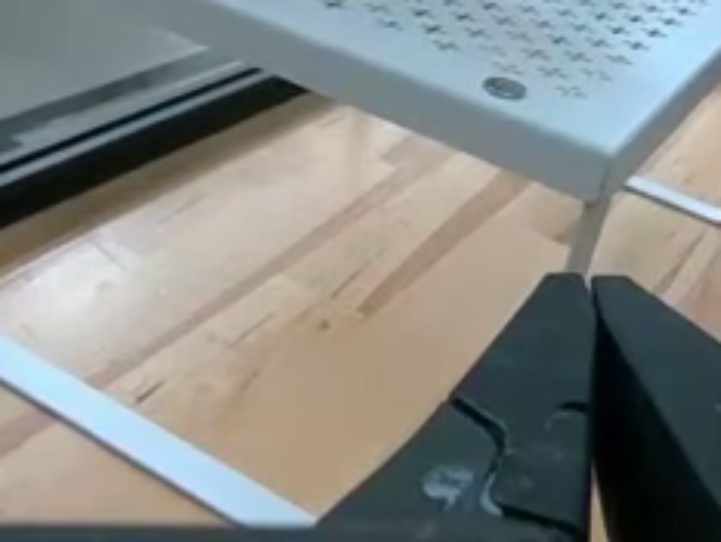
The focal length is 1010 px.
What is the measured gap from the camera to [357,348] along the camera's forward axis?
15.37 inches

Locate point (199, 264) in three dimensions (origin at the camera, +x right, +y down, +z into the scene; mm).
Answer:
(-64, -4, 424)

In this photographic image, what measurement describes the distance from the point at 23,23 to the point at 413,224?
8.441 ft

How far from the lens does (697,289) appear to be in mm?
460

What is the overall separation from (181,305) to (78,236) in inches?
2.44

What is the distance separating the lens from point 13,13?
282.0cm

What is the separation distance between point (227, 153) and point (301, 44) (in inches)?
11.19

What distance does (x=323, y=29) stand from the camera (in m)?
0.234

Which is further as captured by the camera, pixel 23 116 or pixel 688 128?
pixel 23 116

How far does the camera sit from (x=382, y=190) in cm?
49.9

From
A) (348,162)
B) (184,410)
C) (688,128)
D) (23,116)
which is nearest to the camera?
(184,410)

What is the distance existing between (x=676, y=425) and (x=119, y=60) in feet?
8.952

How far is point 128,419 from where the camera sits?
13.49 inches

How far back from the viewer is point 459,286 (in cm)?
43.4

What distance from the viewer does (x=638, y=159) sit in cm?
21.7

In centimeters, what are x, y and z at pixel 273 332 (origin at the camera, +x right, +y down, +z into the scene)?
(-3.1, 2.3, 39.2)

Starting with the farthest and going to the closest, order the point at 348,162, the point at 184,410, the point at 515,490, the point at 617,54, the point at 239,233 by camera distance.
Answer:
1. the point at 348,162
2. the point at 239,233
3. the point at 184,410
4. the point at 617,54
5. the point at 515,490

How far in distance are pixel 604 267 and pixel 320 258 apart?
134mm

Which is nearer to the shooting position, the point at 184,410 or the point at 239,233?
the point at 184,410

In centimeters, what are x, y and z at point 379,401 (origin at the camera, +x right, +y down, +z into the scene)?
(0.8, 4.6, 36.7)

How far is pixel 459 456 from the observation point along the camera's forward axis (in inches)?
2.69

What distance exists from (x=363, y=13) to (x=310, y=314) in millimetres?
180
